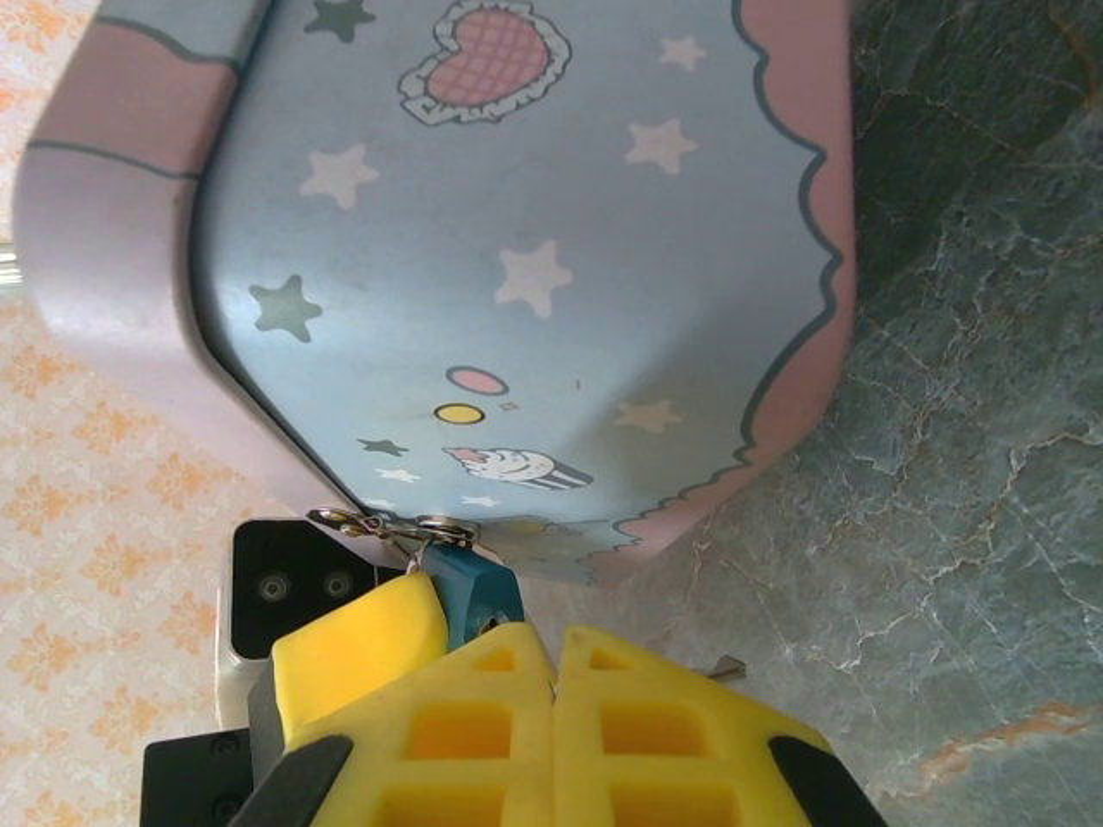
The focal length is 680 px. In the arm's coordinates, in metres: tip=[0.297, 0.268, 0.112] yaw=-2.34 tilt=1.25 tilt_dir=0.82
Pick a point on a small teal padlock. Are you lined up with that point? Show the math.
Small teal padlock: at (476, 590)
Going straight down, the gripper lands at: (1064, 524)
Gap right in the picture: about -0.021 m
Gap up in the picture: about -0.002 m
Picture right, in the arm's axes = (cos(yaw), sin(yaw)) = (cos(-2.34), sin(-2.34)) = (-0.696, -0.718)
Picture up, in the arm's axes = (-sin(yaw), cos(yaw)) = (0.718, -0.696)
Move = gap right * picture right + gap up * picture up = -0.021 * (-0.696, -0.718) + (-0.002) * (0.718, -0.696) = (0.013, 0.016) m
Target = tip + move = (0.297, 0.268) + (0.013, 0.016) = (0.310, 0.284) m
Distance to move = sqrt(0.013^2 + 0.016^2) = 0.021 m
Lined up (within 0.02 m)? 0.021 >= 0.02, so no
